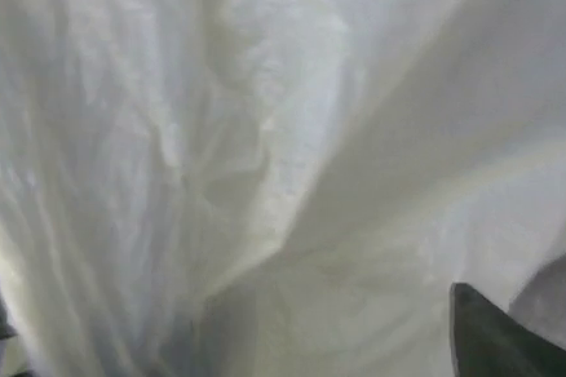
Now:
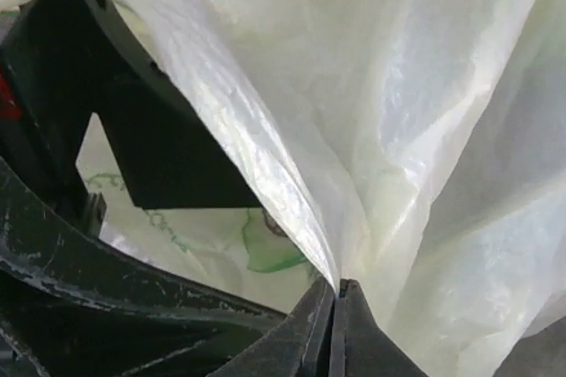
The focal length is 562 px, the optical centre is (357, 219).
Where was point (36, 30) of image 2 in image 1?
moved
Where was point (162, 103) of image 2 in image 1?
moved
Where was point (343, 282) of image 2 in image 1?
moved
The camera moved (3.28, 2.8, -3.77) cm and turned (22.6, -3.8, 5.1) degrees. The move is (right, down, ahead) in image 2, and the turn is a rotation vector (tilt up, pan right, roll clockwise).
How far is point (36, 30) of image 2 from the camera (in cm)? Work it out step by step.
Match in image 1: it moved, so can't triangulate
Estimated depth ≈ 17.1 cm
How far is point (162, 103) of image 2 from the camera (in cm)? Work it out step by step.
Match in image 1: it moved, so can't triangulate
Estimated depth ≈ 21.0 cm
